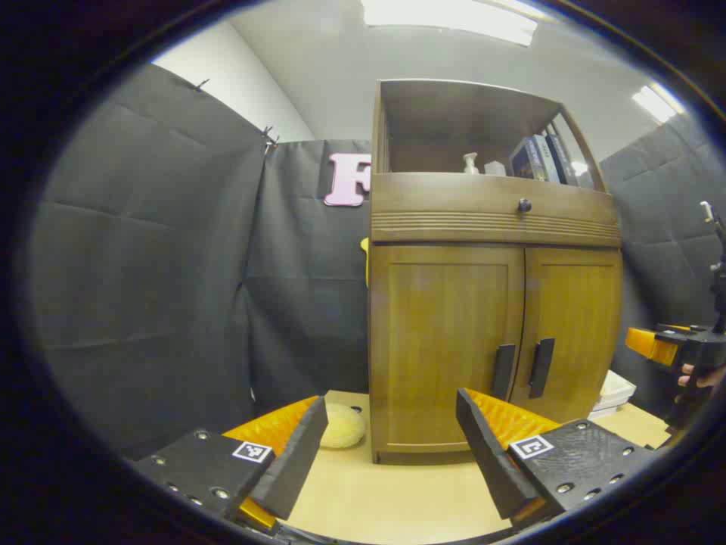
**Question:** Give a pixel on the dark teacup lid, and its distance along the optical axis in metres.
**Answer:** I don't see the dark teacup lid anywhere in the frame.

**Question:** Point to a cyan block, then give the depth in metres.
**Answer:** This image doesn't seem to have a cyan block in it.

**Question:** Which has the larger depth value, the shoe cabinet at [448, 333] or the point at [339, 332]?
**Answer:** the point at [339, 332]

